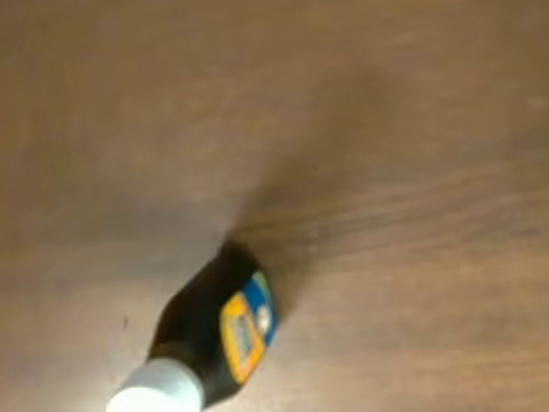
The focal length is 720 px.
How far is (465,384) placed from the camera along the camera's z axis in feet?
1.130

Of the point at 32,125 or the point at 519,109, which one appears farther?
the point at 32,125

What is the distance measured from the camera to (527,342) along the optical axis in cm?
32.9

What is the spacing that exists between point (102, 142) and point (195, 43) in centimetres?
7.3

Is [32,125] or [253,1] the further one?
[32,125]

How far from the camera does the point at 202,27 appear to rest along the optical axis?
1.108 feet

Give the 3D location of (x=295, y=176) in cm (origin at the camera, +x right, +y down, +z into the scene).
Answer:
(1.0, -1.4, 34.3)

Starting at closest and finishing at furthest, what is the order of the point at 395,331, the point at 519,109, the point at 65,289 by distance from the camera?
the point at 519,109 < the point at 395,331 < the point at 65,289

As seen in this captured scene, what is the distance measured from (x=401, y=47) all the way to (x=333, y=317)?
13.5 centimetres

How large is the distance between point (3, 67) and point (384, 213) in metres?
0.210

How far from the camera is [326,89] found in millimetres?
327

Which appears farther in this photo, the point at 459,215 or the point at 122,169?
the point at 122,169

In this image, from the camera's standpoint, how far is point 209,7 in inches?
13.16

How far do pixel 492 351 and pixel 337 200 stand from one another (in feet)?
0.335

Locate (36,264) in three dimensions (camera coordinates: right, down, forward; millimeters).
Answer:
(-130, 32, 405)

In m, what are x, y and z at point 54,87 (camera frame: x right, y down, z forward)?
(-0.112, -0.061, 0.372)

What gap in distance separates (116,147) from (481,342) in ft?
0.669

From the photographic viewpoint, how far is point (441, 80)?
309mm

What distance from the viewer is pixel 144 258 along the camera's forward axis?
0.382 meters

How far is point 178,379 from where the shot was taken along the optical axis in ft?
0.922

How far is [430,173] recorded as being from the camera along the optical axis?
1.056 feet

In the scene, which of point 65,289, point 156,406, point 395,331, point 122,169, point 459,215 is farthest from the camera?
point 65,289
